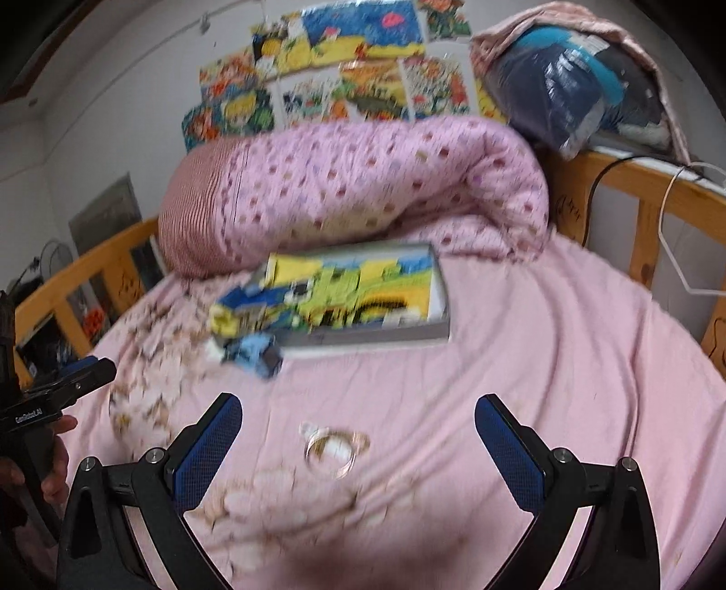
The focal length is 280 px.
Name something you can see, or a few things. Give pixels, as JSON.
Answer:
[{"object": "ring", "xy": [334, 452]}]

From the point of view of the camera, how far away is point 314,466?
0.223 metres

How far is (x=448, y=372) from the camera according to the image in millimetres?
278

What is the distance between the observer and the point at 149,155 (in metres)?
1.001

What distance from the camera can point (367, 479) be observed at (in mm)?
198

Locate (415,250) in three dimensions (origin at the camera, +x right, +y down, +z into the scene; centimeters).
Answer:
(10.9, -12.5, 51.2)

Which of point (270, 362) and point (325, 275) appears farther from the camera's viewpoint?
point (325, 275)

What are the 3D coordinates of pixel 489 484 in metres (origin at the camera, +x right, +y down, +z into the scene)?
(0.099, 0.127, 0.166)

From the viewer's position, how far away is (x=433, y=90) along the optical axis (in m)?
0.875

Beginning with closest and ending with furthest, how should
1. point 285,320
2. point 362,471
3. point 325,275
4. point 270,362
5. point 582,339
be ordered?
point 362,471 → point 582,339 → point 270,362 → point 285,320 → point 325,275

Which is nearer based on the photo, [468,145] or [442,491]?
[442,491]

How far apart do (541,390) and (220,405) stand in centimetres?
26.0

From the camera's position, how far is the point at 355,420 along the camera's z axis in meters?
0.259

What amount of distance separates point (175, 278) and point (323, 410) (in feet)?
2.109

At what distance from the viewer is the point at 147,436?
25.6 centimetres

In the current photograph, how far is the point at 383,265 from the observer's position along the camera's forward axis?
0.510m

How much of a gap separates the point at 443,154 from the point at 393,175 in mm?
95

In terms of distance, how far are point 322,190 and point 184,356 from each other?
376 millimetres
